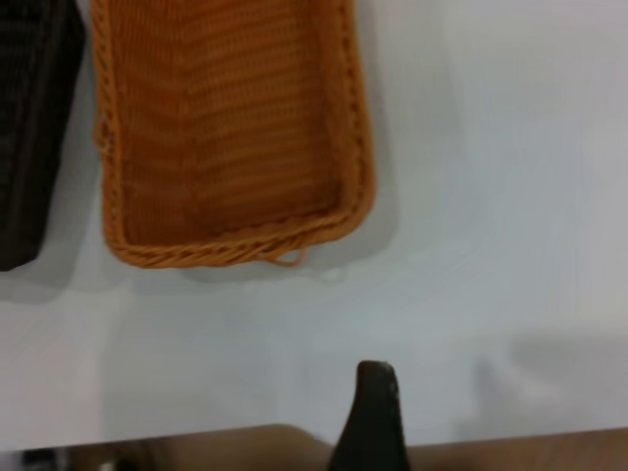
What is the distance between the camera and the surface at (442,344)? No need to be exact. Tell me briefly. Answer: Approximately 440 millimeters.
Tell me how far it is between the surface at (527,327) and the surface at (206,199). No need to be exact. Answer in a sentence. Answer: That's roughly 273 millimeters.
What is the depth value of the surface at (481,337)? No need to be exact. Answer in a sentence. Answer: It's roughly 435 millimeters from the lens.
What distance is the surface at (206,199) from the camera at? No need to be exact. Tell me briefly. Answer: About 507 millimeters from the camera.
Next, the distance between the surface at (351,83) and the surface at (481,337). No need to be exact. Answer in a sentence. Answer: The distance is about 203 millimeters.
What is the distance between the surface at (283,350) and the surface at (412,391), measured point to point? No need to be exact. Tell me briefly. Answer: approx 104 millimeters
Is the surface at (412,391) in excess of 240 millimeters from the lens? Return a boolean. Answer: true
